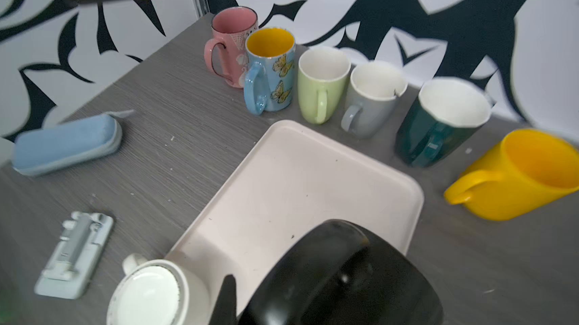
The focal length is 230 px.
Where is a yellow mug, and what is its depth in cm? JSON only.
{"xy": [532, 169], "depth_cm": 29.6}
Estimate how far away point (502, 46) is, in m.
0.388
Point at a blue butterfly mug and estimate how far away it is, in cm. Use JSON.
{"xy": [271, 42], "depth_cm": 41.5}
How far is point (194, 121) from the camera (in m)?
0.462
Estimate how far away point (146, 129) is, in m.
0.459
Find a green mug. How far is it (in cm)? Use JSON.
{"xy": [325, 64], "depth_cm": 39.6}
